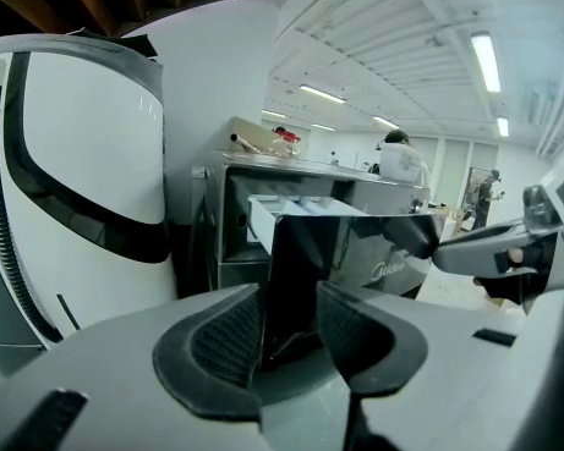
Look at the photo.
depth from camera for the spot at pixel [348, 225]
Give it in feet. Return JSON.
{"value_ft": 0.4}
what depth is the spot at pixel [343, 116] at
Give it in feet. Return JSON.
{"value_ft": 16.2}
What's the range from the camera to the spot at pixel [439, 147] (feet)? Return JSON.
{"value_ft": 13.1}
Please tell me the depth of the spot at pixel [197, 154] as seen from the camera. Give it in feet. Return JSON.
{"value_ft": 4.7}
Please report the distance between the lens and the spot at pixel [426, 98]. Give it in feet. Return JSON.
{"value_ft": 8.9}
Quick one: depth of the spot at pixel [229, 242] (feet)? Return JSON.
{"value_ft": 0.8}
